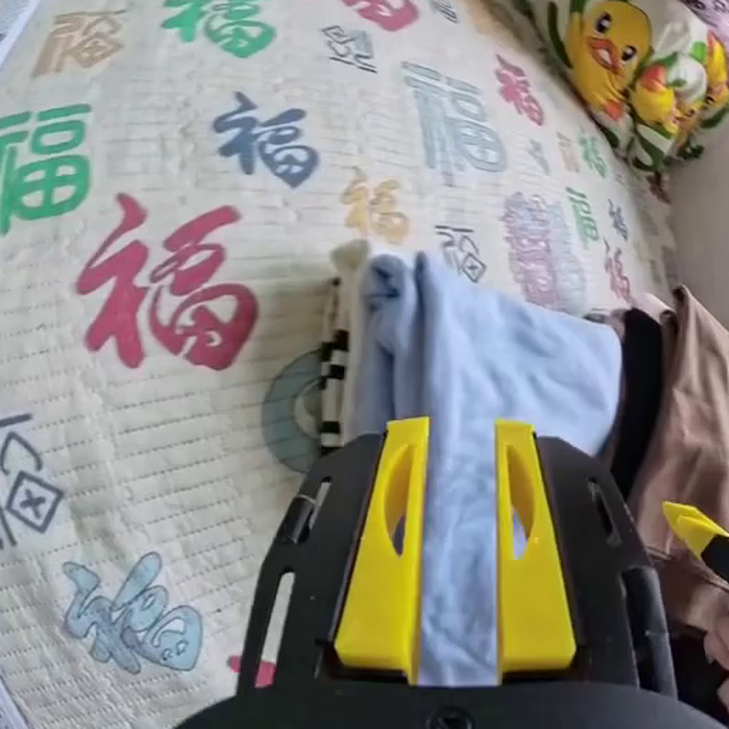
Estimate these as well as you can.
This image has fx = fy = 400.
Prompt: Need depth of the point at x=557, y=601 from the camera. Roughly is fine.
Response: ~0.06 meters

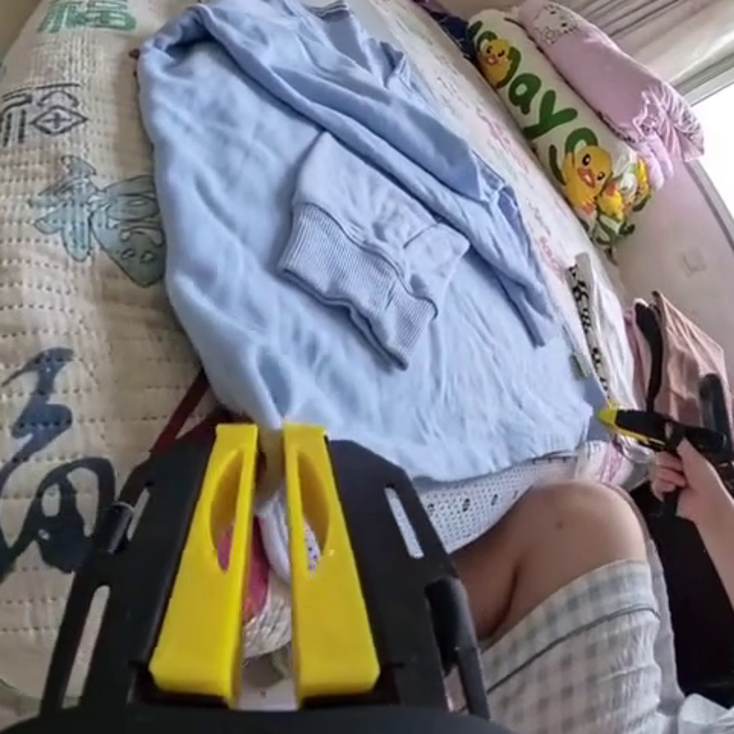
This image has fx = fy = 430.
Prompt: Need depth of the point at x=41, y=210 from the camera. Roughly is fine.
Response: ~0.18 meters

